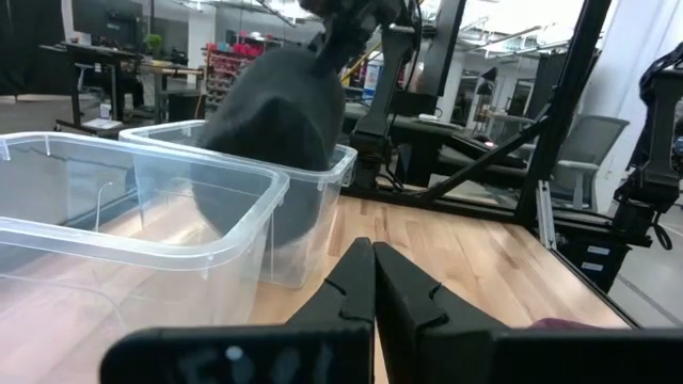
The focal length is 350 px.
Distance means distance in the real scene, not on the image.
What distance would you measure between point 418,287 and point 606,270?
980 mm

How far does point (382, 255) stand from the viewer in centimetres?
9.4

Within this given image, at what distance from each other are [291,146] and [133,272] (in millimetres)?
213

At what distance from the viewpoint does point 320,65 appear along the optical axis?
1.412 ft

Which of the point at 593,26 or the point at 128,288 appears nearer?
the point at 128,288

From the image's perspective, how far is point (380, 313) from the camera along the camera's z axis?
89 millimetres

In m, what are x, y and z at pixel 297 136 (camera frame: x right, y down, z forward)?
(-0.053, -0.067, 0.386)

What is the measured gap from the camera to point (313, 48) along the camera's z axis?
455mm

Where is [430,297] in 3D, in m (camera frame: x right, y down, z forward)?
(0.017, 0.020, 0.070)

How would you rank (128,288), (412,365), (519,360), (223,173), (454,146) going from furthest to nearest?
(454,146), (223,173), (128,288), (412,365), (519,360)

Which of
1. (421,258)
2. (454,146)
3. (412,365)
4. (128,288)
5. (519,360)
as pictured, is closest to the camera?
(519,360)

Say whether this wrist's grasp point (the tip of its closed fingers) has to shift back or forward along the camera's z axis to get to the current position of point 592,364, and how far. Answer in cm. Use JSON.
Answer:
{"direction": "back", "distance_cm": 7.3}

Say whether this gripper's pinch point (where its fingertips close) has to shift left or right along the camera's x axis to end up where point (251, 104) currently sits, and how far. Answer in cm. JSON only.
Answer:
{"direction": "left", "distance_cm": 11.3}

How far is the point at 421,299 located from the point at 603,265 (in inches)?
38.37

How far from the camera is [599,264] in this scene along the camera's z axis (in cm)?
82.0

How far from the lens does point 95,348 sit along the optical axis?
0.802ft

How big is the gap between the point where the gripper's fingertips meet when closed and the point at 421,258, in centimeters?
49.4

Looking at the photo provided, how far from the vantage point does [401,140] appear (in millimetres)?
1172

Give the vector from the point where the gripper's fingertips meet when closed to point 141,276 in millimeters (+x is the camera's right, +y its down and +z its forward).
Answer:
(-140, 33, 109)

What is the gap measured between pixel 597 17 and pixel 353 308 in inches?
32.57

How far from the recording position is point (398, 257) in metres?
0.092

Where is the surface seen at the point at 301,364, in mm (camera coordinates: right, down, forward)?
(-5, 18, 37)

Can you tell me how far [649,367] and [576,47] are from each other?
82.0cm

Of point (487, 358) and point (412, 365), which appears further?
point (412, 365)

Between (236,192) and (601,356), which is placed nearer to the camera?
(601,356)

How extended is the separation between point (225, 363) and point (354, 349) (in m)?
0.014

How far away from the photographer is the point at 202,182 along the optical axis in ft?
1.160
